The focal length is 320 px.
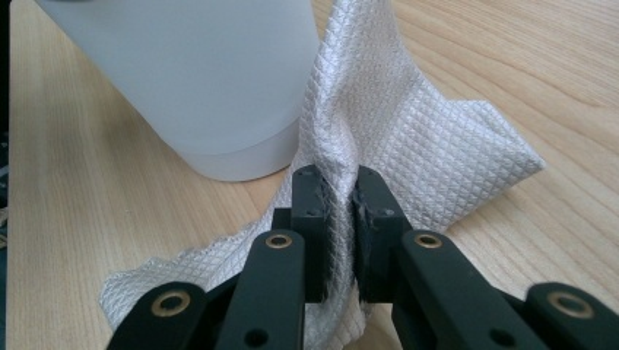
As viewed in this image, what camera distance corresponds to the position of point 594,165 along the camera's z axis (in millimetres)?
117

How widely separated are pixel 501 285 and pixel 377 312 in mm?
46

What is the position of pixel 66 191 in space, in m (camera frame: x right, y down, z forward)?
(-0.133, 0.009, 0.173)

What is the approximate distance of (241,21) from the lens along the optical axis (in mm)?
91

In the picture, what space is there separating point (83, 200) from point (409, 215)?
0.164m

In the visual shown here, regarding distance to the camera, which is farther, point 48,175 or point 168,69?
point 48,175

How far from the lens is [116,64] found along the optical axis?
93 millimetres

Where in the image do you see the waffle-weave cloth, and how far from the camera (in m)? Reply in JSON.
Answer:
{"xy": [408, 124], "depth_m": 0.112}

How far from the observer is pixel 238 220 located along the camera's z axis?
0.449 ft

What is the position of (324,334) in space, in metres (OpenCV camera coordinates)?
(0.004, 0.042, 0.083)

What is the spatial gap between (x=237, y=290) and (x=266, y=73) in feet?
0.249

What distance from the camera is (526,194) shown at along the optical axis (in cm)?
11.7

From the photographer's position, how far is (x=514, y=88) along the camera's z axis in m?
0.143

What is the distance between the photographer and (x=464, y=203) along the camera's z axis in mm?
96

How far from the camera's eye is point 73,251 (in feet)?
0.493

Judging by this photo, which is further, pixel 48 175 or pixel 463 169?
pixel 48 175

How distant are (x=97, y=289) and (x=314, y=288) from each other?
113 millimetres

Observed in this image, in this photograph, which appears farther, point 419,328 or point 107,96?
point 107,96
